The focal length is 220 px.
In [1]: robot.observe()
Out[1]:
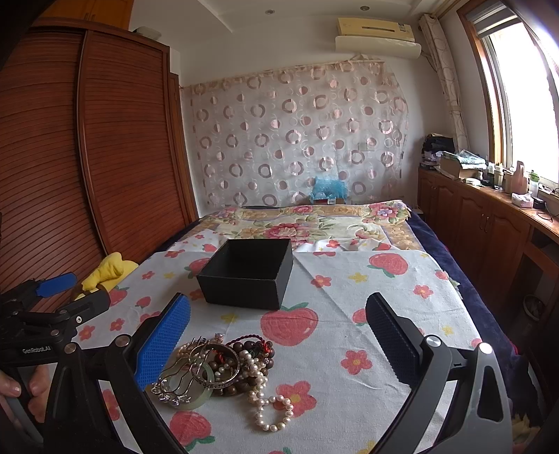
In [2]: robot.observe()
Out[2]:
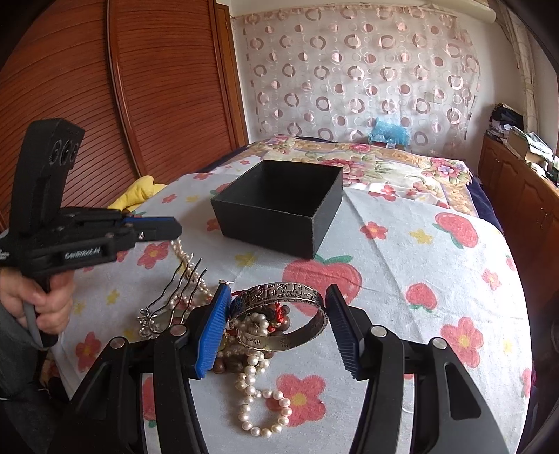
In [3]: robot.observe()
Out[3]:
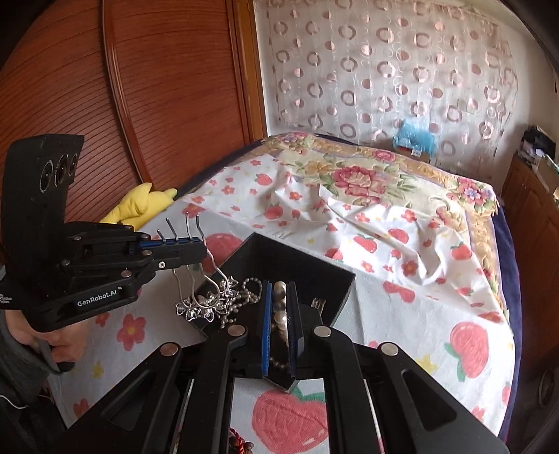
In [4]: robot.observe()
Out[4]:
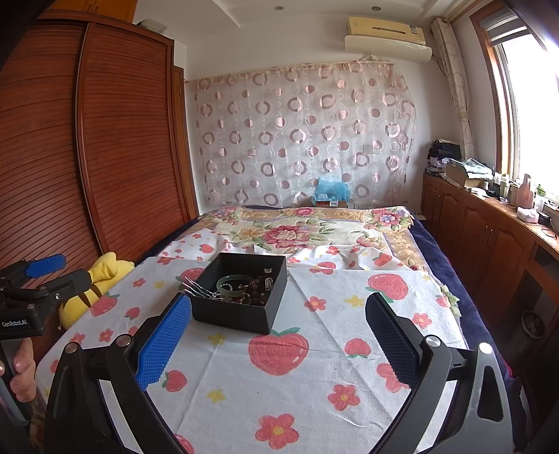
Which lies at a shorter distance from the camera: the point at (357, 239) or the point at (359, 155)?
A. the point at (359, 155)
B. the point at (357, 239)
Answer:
B
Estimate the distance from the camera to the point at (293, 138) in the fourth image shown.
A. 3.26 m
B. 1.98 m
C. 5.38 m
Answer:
B
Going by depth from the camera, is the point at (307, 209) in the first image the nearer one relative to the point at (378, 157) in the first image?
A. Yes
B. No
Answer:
A
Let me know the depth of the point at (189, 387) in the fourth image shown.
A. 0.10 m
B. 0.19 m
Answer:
B
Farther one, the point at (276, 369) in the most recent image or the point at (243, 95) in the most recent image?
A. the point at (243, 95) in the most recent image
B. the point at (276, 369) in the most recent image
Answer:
A
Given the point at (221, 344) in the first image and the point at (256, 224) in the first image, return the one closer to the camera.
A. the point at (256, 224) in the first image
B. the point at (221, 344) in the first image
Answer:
B
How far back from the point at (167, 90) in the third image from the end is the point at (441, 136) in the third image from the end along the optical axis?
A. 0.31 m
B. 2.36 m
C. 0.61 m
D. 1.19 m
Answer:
C
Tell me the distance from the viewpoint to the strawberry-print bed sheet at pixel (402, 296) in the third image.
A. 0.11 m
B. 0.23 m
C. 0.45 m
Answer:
B
